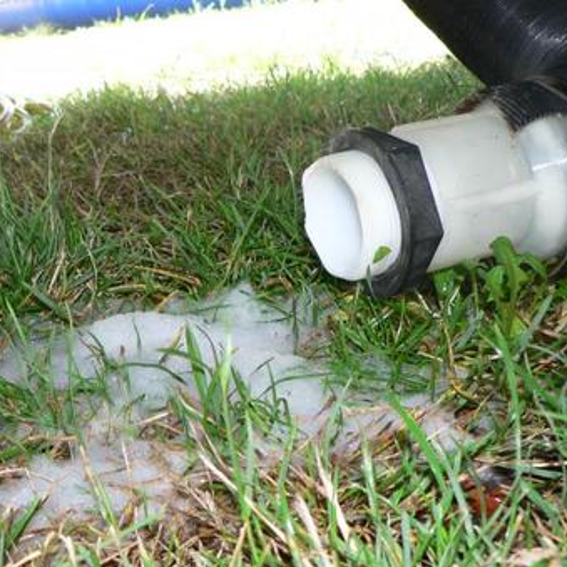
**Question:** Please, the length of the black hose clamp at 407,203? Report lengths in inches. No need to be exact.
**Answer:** about 3 inches

